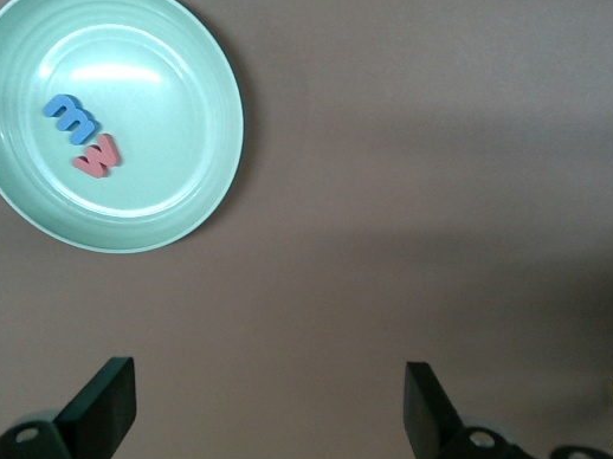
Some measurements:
Seen from my wrist camera, is the green plate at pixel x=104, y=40 above or below my line, and how far?
=> 17.1 centimeters up
Could you tell me how far to the left or right the green plate is from the fingers?
=> 13.3 centimeters left
Distance the end effector must still advance to draw level with the green plate?
=> Around 18.6 centimeters
